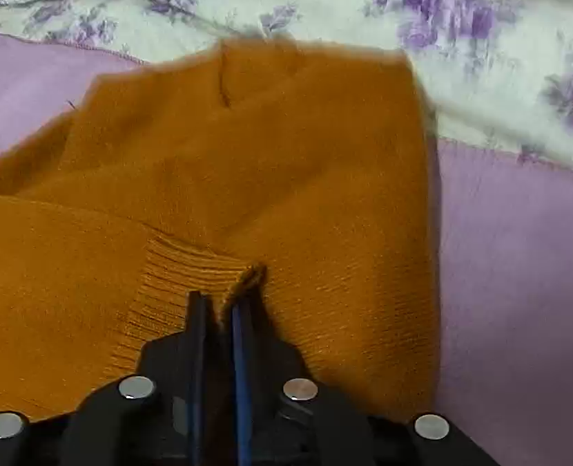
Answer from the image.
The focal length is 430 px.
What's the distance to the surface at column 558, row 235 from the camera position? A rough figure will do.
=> The camera is 0.11 meters from the surface at column 558, row 235.
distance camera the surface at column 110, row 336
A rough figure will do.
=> 0.11 meters, roughly.
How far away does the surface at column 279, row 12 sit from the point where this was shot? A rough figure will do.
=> Close to 0.18 meters.
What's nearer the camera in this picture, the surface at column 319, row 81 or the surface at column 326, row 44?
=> The nearer one is the surface at column 319, row 81.
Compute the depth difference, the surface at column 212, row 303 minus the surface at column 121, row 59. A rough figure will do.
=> Something like -0.10 meters.
